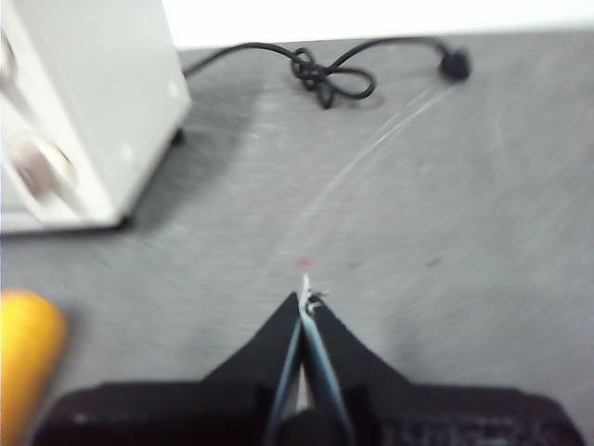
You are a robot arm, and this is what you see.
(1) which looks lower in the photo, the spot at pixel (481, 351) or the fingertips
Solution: the spot at pixel (481, 351)
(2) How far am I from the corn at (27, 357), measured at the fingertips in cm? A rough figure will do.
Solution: 19 cm
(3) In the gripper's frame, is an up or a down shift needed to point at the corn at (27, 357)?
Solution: down
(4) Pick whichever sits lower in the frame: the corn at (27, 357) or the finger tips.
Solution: the corn at (27, 357)
